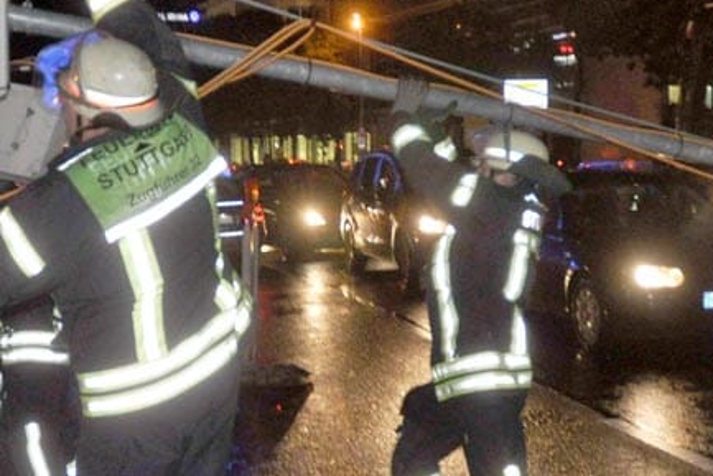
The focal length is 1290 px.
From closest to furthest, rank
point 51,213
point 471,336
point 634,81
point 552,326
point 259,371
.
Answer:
point 51,213 → point 471,336 → point 259,371 → point 552,326 → point 634,81

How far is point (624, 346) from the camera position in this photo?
11259 mm

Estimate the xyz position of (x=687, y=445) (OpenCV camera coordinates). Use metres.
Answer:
(2.01, 1.26, 7.86)

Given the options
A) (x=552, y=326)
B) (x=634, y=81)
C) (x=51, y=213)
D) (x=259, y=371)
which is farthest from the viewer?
(x=634, y=81)

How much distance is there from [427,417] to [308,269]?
13.3 meters

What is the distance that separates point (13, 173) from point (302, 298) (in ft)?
34.7

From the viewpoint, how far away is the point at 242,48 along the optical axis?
4.93 m

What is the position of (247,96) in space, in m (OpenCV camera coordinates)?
(-5.63, -7.33, 66.53)

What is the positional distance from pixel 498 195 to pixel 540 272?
7.08 meters

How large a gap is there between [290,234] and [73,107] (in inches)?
648

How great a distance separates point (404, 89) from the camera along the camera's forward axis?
5.14 meters

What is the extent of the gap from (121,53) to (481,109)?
198cm

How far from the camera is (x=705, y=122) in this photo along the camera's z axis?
16.4 meters

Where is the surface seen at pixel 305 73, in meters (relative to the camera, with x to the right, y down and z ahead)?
(-0.20, -0.64, 5.03)

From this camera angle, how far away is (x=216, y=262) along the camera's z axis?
3.96 m

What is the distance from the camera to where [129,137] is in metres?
3.67

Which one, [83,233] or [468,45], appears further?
[468,45]

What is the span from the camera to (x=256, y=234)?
10084mm

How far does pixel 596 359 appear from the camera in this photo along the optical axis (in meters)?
10.8

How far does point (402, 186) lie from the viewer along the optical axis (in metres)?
16.1

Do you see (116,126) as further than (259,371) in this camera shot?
No

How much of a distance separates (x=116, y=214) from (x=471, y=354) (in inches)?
74.8

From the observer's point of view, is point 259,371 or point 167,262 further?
point 259,371
